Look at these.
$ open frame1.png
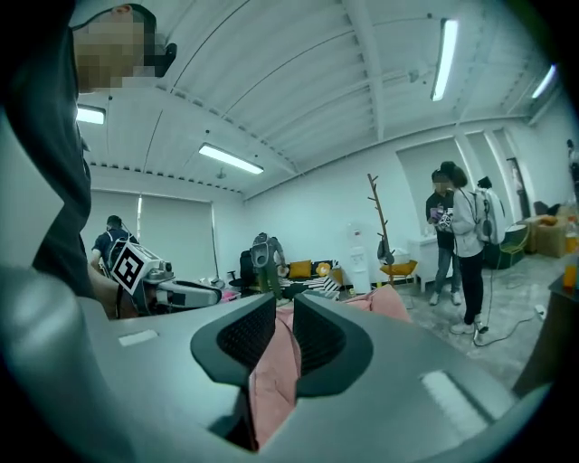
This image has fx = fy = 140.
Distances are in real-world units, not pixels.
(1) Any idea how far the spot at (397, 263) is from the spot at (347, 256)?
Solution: 1.06 metres
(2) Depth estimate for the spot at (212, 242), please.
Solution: 3.22 metres
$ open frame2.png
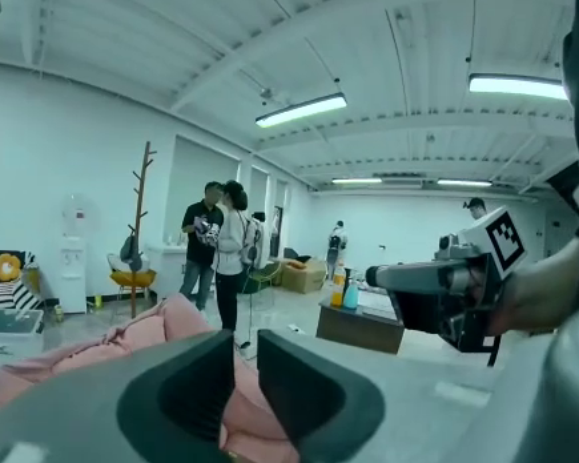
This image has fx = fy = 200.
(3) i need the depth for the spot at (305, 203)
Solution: 5.89 metres
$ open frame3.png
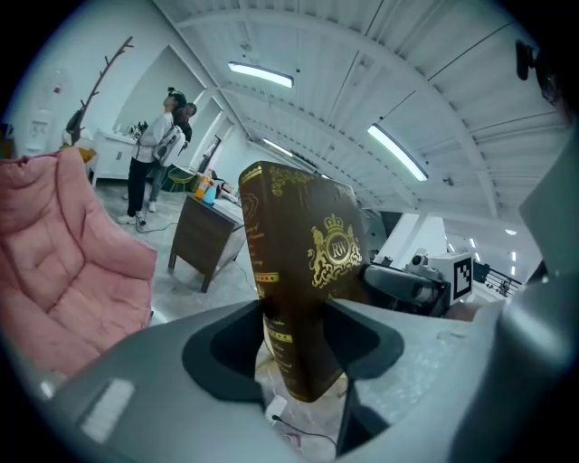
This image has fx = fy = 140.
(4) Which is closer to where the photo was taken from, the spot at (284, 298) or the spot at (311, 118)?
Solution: the spot at (284, 298)
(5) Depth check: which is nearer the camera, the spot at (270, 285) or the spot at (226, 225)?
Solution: the spot at (270, 285)
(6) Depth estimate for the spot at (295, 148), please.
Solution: 3.94 metres
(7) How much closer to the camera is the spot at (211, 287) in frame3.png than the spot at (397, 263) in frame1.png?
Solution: 0.34 metres
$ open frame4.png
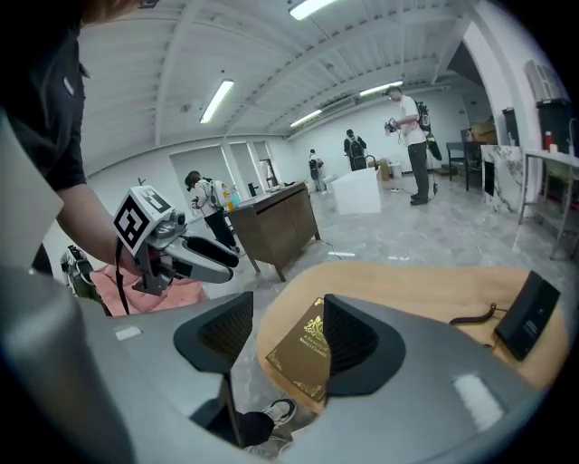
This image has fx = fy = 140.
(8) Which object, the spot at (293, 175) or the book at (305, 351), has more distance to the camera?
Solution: the spot at (293, 175)
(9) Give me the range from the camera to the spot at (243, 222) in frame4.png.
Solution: 1.13 metres
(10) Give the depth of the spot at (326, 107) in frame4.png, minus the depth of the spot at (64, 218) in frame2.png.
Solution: 2.11 metres
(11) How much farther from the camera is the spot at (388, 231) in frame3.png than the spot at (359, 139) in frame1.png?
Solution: 2.14 metres
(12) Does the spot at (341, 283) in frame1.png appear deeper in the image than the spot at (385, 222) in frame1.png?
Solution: yes
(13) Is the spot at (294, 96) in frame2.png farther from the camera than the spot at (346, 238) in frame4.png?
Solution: yes
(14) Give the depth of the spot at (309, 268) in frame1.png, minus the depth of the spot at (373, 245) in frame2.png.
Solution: -2.62 metres
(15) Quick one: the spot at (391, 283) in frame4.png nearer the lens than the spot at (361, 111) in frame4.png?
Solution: yes
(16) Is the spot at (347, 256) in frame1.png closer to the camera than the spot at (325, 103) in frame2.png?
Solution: no
